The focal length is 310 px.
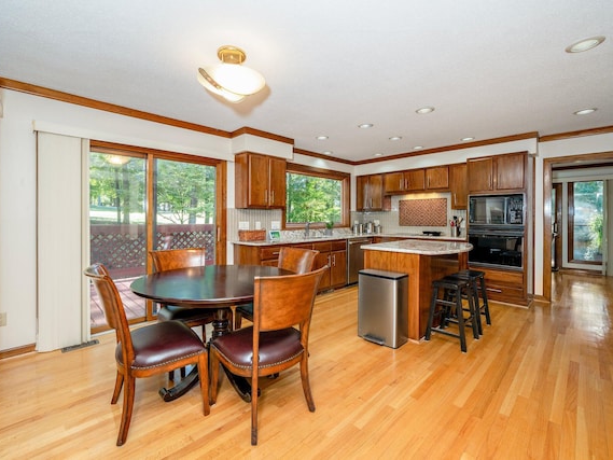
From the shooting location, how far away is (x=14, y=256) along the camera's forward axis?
267 cm

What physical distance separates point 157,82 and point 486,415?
3.55 m

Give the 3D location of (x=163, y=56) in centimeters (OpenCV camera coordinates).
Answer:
(-107, -129, 226)

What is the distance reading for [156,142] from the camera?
138 inches

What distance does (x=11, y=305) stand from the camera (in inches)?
105

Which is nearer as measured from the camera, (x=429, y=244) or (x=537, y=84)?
(x=537, y=84)

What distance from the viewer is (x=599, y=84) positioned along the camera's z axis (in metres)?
2.76

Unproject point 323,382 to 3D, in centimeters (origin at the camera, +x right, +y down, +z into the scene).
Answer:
(13, 115, 230)

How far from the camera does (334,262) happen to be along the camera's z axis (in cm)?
512

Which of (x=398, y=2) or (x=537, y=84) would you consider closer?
(x=398, y=2)

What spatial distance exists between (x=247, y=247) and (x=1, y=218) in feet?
7.98

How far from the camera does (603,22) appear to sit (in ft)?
6.17

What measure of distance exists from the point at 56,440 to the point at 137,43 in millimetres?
2494

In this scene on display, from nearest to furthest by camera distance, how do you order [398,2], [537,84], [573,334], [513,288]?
[398,2] → [537,84] → [573,334] → [513,288]

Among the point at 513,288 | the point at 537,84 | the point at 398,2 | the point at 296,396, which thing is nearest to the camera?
the point at 398,2

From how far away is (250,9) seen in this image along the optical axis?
5.73ft

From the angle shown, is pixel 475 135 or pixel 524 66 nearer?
pixel 524 66

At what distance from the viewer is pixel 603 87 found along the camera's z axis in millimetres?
2826

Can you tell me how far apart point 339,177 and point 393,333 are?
389cm

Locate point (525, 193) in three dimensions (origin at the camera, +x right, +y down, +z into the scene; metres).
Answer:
(3.04, -0.51, 4.29)

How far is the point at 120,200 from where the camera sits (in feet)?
11.1

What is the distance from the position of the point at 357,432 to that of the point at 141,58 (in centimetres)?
295

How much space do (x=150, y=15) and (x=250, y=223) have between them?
3.00m
